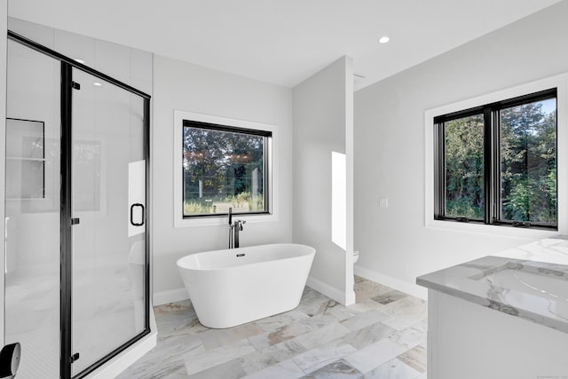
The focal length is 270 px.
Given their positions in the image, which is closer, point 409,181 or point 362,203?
point 409,181

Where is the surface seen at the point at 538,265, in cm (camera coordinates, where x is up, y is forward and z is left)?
(-35, 125, -116)

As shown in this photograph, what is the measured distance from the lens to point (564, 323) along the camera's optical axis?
68 cm

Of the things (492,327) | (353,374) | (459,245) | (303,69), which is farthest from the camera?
(303,69)

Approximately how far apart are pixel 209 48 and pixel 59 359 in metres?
2.73

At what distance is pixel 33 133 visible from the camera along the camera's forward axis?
63.0 inches

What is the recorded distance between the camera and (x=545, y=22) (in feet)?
7.02

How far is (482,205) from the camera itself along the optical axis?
8.70ft

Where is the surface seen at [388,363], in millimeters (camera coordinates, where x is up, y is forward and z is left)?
(-1204, 1886, -721)

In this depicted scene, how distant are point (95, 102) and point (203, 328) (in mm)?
1985

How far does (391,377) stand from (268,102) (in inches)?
124

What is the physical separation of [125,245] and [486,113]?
3.39 meters

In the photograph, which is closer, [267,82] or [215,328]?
[215,328]

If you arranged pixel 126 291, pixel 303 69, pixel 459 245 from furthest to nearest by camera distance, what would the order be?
1. pixel 303 69
2. pixel 459 245
3. pixel 126 291

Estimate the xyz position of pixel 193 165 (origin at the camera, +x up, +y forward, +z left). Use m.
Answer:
(0.28, 3.22, 1.07)

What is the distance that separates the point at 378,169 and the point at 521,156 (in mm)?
1413

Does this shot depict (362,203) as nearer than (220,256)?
No

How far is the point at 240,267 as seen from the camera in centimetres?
235

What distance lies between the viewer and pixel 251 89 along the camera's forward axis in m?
3.49

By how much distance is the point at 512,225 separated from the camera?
239 cm

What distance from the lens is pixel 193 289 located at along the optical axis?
7.72 feet

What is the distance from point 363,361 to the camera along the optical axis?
1902 mm

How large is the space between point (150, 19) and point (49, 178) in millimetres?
1534
